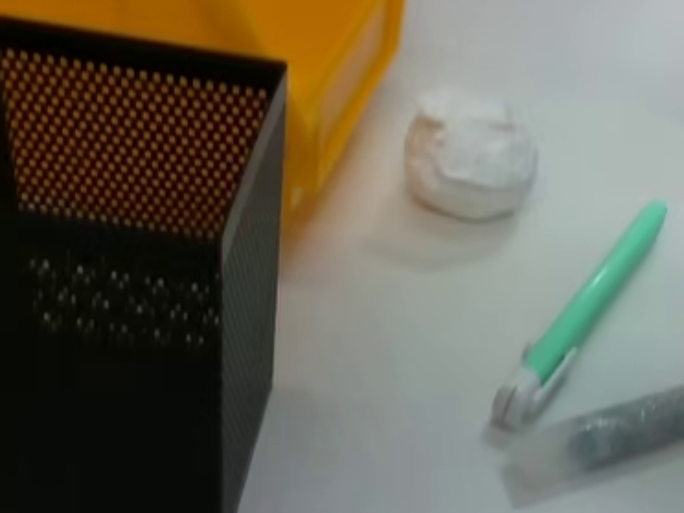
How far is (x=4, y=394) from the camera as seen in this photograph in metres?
0.25

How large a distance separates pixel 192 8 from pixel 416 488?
0.492ft

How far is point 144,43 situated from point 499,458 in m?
0.15

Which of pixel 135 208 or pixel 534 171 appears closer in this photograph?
pixel 135 208

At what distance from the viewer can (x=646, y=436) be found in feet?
1.04

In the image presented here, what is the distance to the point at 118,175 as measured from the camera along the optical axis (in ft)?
0.98

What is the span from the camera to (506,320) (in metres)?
0.37

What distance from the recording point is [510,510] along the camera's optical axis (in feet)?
1.00

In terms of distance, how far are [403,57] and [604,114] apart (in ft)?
0.30

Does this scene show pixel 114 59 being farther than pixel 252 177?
Yes

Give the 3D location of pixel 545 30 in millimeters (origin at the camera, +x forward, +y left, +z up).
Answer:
(531, -96, 107)

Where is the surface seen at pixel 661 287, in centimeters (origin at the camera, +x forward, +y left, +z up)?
(38.6, -11.1, -1.1)

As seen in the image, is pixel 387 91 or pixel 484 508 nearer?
pixel 484 508

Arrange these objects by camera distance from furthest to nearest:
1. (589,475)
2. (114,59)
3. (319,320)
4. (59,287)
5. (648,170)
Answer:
1. (648,170)
2. (319,320)
3. (589,475)
4. (114,59)
5. (59,287)

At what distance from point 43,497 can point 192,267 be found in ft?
0.28

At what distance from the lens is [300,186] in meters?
0.36

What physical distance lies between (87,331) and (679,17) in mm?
407

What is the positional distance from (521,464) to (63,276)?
0.491 ft

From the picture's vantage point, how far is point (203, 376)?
241 mm

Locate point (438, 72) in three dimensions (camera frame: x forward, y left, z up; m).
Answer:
(0.493, -0.042, 0.081)

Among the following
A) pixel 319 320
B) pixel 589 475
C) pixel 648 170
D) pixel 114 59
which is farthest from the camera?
pixel 648 170

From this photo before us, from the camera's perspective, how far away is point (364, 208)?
41.1cm

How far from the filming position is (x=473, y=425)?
32.8 centimetres
